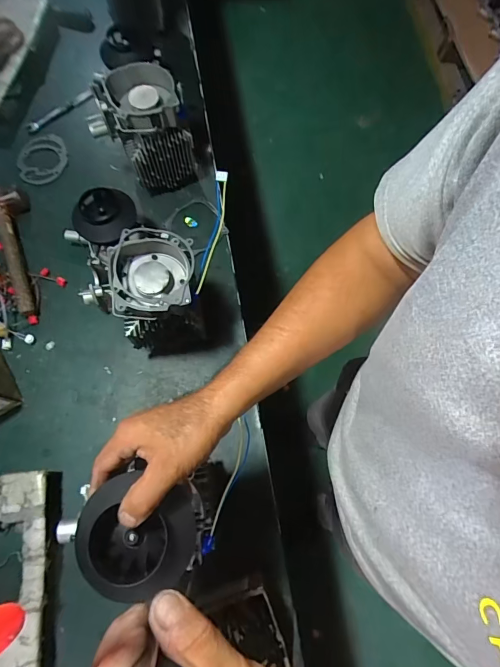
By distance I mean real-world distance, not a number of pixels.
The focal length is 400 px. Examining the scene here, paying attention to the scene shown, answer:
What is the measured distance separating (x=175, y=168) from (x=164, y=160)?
0.035m

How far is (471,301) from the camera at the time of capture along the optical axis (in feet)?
0.678

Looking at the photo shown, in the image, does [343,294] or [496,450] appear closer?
[496,450]

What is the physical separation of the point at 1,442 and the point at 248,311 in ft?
2.559

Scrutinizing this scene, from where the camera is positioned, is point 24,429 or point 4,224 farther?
point 4,224

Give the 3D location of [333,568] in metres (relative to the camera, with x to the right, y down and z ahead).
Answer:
(0.273, 0.766, 1.301)

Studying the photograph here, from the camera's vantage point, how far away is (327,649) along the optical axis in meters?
1.183

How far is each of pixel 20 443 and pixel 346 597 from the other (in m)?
1.118

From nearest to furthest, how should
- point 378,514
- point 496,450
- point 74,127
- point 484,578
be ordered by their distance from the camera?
point 496,450 < point 484,578 < point 378,514 < point 74,127

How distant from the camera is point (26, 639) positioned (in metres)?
0.544

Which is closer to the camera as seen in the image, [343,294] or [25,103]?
[343,294]

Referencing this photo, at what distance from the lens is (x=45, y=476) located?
2.031 feet

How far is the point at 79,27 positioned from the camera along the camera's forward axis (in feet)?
3.518

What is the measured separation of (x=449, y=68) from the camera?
1987mm

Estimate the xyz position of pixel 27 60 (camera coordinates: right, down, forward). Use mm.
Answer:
(-514, -631, 921)

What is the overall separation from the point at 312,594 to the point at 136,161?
1319 millimetres

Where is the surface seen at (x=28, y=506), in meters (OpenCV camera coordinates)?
(-0.334, 0.261, 0.601)

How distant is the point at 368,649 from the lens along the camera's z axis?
1.194 metres

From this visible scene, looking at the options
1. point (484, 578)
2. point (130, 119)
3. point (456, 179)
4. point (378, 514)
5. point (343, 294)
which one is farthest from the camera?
point (130, 119)

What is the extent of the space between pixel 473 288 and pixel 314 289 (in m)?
0.182

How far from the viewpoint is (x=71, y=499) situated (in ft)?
2.088

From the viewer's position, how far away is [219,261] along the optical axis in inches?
31.91

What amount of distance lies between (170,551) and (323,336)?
0.237 metres
